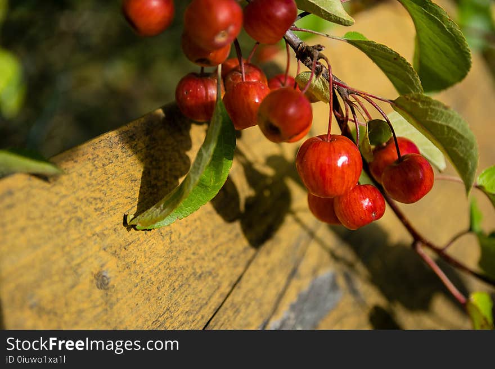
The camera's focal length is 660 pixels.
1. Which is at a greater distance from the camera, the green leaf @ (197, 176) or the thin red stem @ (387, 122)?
the thin red stem
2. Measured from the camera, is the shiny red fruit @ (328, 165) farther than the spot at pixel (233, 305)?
no
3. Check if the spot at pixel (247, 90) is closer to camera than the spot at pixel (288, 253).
yes
